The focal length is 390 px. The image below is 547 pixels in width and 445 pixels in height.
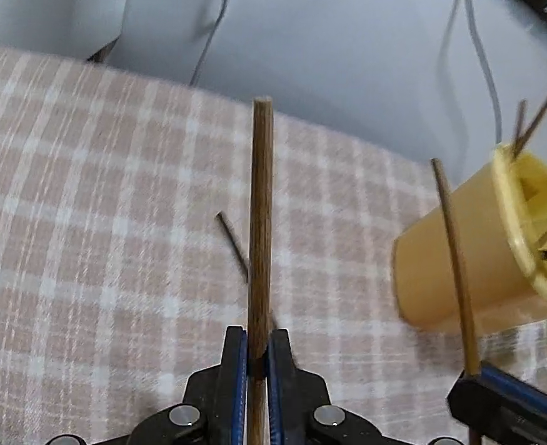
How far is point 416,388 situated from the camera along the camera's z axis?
0.288 meters

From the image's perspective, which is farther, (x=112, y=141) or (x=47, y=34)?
(x=47, y=34)

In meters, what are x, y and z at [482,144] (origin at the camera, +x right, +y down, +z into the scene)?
(0.265, -0.101, 0.429)

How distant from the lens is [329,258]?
1.011 feet

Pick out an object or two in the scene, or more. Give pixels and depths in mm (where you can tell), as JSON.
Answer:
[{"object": "checked cloth", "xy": [33, 255], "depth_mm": 214}, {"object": "yellow cup", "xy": [500, 260], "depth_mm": 224}, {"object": "brown chopstick", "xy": [260, 222]}]

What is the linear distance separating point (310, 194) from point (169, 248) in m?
0.132

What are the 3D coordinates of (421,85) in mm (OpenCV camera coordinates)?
(176, -163, 414)

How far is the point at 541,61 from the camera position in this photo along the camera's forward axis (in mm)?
316

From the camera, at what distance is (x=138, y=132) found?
285 mm

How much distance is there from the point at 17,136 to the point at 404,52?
395mm

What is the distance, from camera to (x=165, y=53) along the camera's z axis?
1.696 feet

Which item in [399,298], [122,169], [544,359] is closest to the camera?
[122,169]

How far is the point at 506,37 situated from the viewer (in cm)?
31.9

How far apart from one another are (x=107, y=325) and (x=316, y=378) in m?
0.169

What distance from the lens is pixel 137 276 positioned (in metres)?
0.239

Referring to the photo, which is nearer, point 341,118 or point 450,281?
point 450,281

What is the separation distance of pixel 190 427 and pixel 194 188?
0.749 feet

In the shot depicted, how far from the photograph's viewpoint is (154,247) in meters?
0.252
